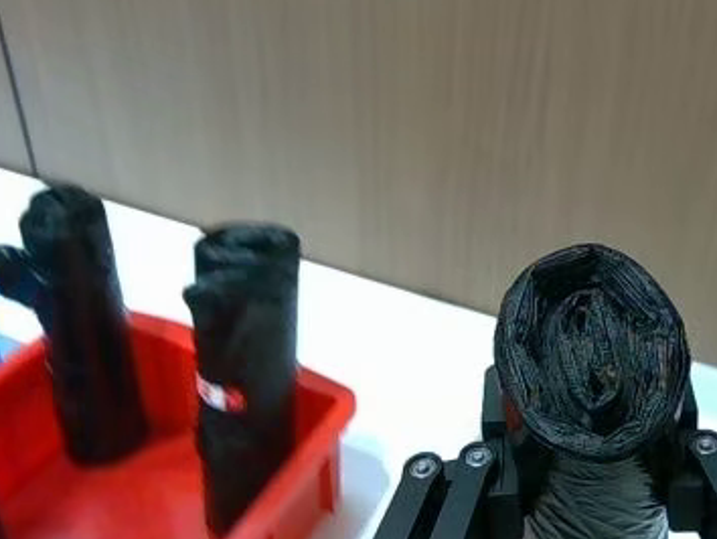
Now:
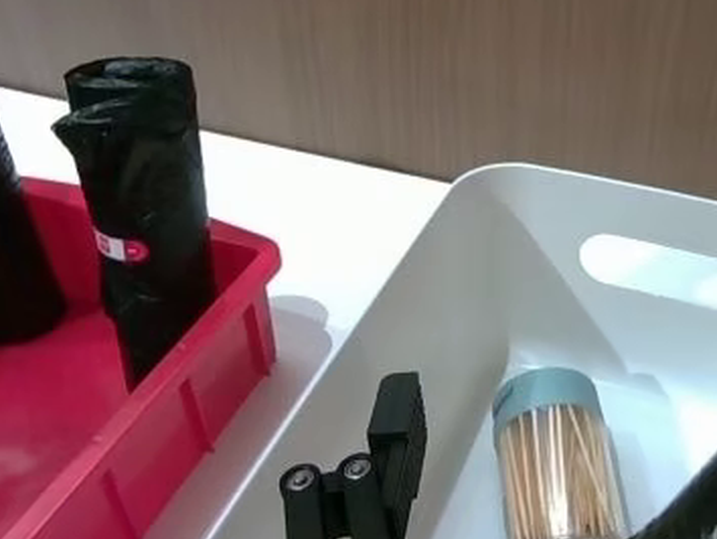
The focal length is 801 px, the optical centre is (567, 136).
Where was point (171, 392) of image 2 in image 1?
out of view
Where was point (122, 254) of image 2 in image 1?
[221, 402]
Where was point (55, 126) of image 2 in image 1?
[185, 293]
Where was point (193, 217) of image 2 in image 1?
[285, 369]
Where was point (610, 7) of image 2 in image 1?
[666, 177]
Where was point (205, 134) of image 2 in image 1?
hidden
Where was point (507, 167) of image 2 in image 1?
hidden
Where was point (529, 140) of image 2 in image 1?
hidden
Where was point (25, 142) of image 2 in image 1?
hidden
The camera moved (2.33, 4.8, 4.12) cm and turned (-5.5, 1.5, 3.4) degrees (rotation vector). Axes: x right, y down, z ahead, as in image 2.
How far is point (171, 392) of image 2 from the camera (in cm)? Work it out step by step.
Match in image 1: out of view, so can't triangulate
Estimated depth ≈ 31.4 cm
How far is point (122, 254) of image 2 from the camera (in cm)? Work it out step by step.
Match in image 1: (221, 402)
Lens distortion: small
Without the rotation = (221, 402) rotated by (5.5, -1.5, -3.4) degrees = (220, 342)
Shift in x = 220 − 122 = 98 px
Pixels from centre = 220 − 567 = -347 px
Depth = (focal length × move right − pixels from centre × move ahead) / shift = (801 × 2.33 − (-347) × 4.12) / 98 = (1866.33 − (-1429.64)) / 98 = 3295.97 / 98 = 33.6 cm
